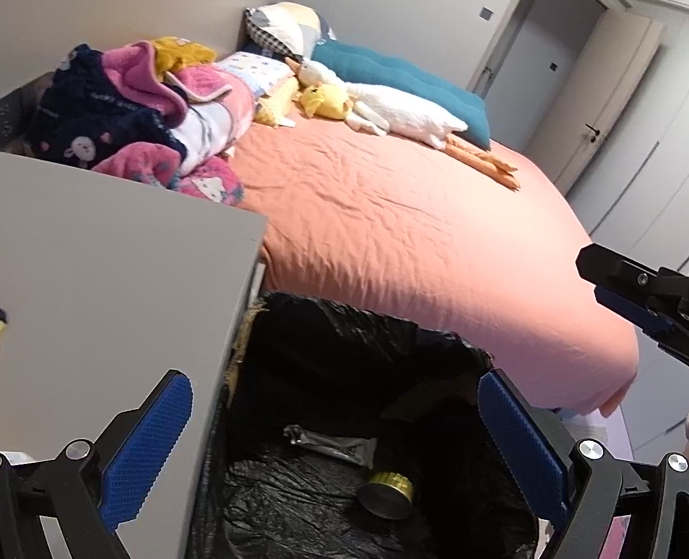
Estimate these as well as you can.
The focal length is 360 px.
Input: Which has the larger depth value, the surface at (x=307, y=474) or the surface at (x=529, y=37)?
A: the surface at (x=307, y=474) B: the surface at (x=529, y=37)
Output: B: the surface at (x=529, y=37)
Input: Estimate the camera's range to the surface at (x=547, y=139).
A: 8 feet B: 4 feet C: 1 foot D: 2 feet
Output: A: 8 feet
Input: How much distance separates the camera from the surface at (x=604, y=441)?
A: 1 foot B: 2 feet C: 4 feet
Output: C: 4 feet
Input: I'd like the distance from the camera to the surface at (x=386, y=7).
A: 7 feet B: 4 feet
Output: A: 7 feet
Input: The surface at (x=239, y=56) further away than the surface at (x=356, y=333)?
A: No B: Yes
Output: B: Yes
